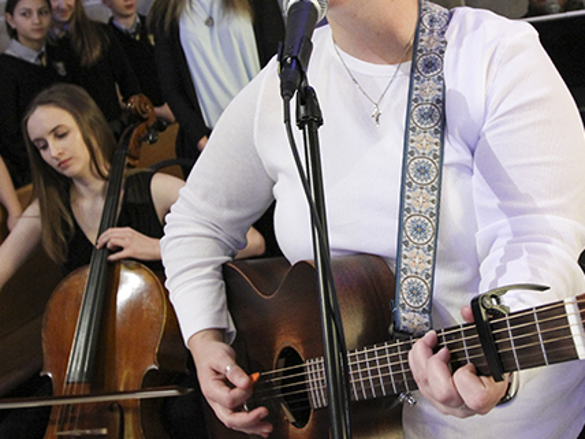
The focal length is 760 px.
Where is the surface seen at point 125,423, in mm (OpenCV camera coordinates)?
(-389, 476, 1875)

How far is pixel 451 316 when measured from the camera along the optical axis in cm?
111

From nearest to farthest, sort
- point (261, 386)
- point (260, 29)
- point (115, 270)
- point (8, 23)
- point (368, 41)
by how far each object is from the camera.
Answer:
point (368, 41) < point (261, 386) < point (115, 270) < point (260, 29) < point (8, 23)

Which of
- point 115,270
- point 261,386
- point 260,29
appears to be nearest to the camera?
point 261,386

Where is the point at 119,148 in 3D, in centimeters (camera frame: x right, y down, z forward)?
(-48, -20, 218)

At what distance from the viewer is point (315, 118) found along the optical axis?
824 millimetres

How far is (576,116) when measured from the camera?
1.01 m

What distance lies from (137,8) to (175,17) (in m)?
1.34

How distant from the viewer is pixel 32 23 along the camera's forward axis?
3585mm

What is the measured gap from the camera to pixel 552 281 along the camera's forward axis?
0.94m

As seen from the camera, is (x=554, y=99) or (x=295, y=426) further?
(x=295, y=426)

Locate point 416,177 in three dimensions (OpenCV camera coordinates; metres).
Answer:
(0.18, -0.06, 1.08)

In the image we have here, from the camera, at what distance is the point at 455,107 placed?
1.07m

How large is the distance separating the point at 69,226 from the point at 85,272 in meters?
0.31

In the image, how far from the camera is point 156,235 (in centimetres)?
218

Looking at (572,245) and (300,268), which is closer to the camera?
(572,245)

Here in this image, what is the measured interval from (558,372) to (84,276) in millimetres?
1338

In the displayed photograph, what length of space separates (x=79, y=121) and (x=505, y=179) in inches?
60.9

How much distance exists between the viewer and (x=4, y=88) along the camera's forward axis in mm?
3523

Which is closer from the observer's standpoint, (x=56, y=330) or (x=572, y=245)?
(x=572, y=245)

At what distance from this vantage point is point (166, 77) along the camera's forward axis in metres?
2.77

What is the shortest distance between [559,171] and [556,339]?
0.81 feet

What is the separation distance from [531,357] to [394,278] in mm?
298
